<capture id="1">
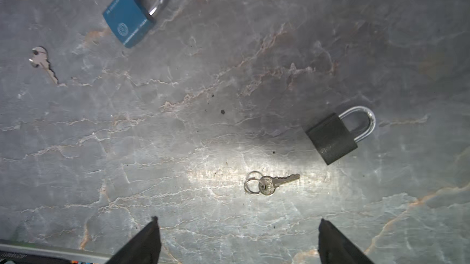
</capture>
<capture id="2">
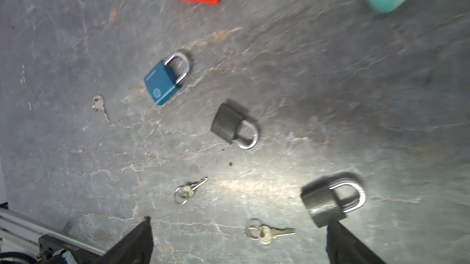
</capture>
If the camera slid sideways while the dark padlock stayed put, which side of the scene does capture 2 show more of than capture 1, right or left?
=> Right
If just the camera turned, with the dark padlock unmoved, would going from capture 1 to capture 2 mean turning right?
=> Yes
